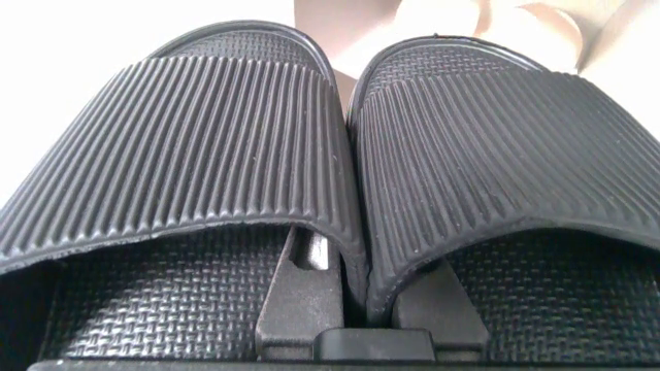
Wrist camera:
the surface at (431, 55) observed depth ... 0.154 m.
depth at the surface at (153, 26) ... 0.451 m.
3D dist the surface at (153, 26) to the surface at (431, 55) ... 0.436 m.
